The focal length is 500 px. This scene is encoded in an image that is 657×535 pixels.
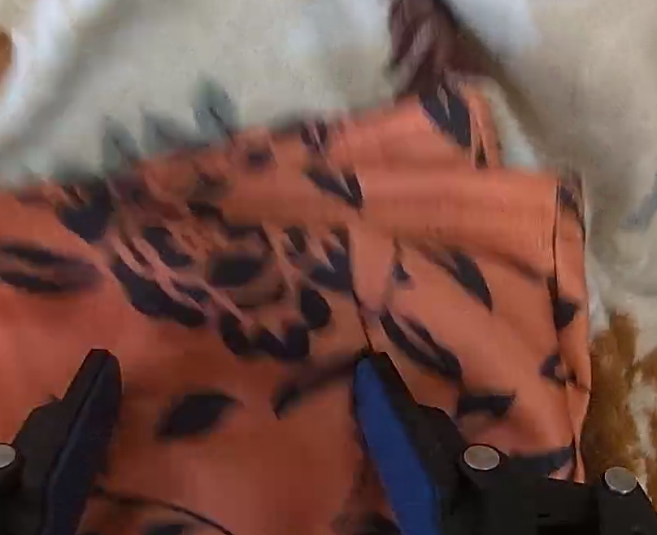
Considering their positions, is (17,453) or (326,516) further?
(326,516)

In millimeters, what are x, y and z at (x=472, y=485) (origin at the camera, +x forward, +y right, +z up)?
(75, 25, -36)

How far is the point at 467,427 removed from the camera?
112mm

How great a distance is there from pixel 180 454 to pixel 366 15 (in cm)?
16.1

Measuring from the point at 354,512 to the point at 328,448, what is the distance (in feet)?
0.056

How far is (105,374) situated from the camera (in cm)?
9.9

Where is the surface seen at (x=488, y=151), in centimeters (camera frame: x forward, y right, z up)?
(13.8, 4.7, 3.2)

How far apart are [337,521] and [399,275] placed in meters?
0.061

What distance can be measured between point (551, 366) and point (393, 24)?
0.129 meters

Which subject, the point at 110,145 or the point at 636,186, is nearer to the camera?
the point at 636,186

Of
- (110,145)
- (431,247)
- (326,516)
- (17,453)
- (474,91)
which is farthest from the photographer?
(110,145)

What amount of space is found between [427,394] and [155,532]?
71 millimetres

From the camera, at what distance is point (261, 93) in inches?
6.81

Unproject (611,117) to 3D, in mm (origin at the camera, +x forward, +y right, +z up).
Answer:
(135, 91, 43)

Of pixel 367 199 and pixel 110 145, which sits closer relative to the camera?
pixel 367 199

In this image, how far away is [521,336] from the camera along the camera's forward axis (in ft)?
0.386

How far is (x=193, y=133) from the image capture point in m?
0.174

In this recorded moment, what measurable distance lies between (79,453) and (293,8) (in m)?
0.166

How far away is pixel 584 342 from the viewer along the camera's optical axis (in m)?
0.121

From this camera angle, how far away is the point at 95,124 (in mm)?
174

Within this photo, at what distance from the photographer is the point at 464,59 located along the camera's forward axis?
0.157m

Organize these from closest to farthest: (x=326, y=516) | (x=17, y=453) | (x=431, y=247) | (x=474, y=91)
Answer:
(x=17, y=453) → (x=326, y=516) → (x=431, y=247) → (x=474, y=91)

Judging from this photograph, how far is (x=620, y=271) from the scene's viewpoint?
0.150 m
